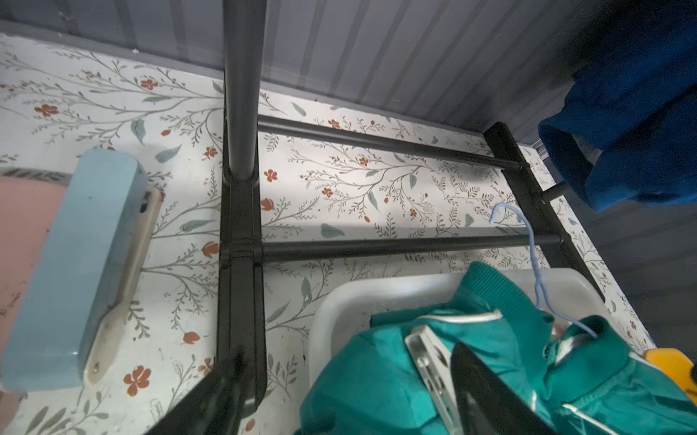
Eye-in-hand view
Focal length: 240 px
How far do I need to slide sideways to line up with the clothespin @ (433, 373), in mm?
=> Right 43 mm.
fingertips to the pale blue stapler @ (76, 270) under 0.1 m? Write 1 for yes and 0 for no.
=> 0
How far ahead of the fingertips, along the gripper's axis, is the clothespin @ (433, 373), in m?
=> 0.014 m.
